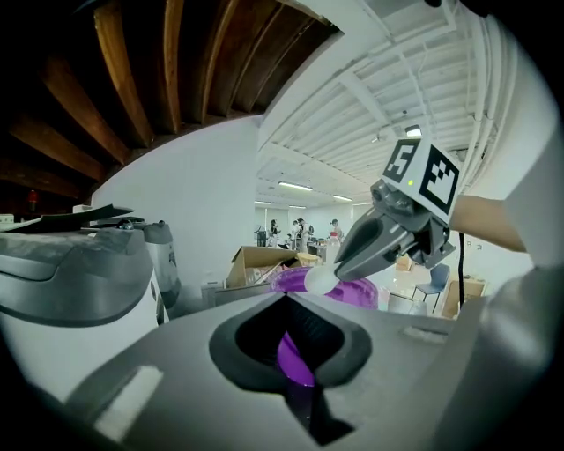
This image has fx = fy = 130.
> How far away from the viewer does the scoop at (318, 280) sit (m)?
0.17 m
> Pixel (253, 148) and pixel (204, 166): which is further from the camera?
Pixel (253, 148)
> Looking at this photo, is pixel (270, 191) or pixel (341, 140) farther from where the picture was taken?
Pixel (270, 191)
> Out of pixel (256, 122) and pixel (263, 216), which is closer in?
Pixel (256, 122)
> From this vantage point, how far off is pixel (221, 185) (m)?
1.27 m
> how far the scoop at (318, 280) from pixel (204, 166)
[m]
1.43 m
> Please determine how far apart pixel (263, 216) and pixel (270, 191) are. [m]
1.38 m
